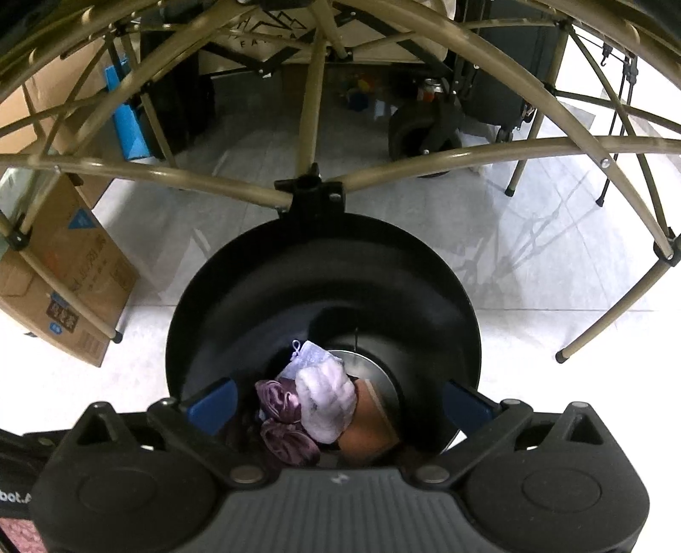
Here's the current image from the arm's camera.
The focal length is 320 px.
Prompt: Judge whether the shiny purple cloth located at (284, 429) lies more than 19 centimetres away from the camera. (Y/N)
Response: Y.

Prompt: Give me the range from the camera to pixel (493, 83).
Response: 56.3 centimetres.

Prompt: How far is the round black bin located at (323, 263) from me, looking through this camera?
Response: 28.6 centimetres.

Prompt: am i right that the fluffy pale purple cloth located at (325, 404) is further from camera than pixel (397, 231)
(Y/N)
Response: Y.

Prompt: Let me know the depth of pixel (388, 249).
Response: 26.0 centimetres.

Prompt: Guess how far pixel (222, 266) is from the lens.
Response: 24.4 centimetres.

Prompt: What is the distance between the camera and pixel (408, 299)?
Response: 28.5 centimetres.

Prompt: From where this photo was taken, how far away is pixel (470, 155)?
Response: 17.9 centimetres.

